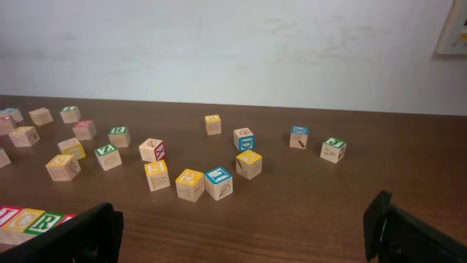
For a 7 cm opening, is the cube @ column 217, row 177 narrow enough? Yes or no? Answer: yes
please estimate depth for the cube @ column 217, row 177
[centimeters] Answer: Depth: 33.3 cm.
